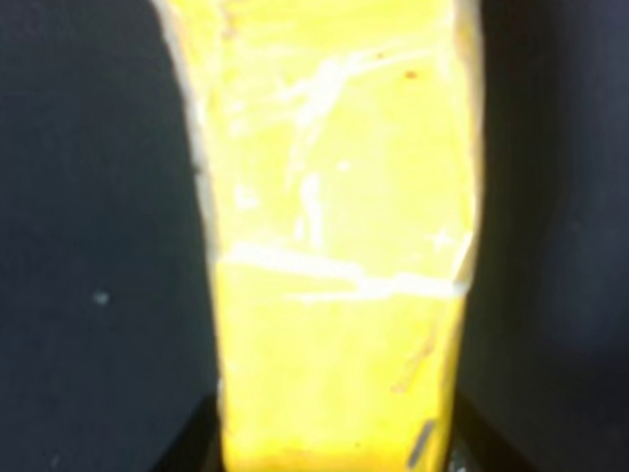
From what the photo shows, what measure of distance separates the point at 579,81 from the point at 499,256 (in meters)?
0.036

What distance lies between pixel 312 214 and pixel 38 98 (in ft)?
0.234

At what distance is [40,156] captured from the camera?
5.30 inches

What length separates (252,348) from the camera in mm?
90

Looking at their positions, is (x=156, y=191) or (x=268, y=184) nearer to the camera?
(x=268, y=184)

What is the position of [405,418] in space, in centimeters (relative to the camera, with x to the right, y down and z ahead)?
(1.2, 2.4, 9.2)

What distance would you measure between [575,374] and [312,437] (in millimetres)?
82

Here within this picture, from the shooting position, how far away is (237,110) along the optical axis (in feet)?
0.281

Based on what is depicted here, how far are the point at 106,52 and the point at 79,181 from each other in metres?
0.026

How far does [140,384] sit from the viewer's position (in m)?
0.156

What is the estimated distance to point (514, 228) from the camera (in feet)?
0.454

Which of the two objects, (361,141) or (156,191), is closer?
(361,141)

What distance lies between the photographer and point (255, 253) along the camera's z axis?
88 millimetres

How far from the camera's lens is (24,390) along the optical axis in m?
0.155

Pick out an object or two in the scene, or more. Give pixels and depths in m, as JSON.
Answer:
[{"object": "yellow skin", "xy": [332, 256], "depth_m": 0.088}]

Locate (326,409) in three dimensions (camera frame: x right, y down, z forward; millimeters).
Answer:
(2, 23, 91)

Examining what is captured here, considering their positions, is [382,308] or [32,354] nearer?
[382,308]

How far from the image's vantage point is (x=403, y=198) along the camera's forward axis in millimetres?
87
